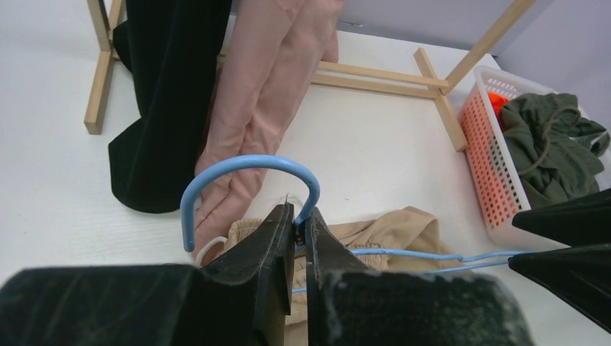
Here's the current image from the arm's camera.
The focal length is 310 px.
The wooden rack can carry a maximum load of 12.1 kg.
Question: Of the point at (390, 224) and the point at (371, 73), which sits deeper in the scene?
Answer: the point at (371, 73)

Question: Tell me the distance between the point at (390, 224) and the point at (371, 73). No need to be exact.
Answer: 311 millimeters

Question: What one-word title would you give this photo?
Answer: Laundry

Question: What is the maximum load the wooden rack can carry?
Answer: The wooden rack can carry a maximum load of 12.1 kg.

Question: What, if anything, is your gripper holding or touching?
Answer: My gripper is holding a blue hanger.

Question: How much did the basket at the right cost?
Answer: I can't tell what the basket cost from this photo.

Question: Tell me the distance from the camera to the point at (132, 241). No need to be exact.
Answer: 333 millimeters

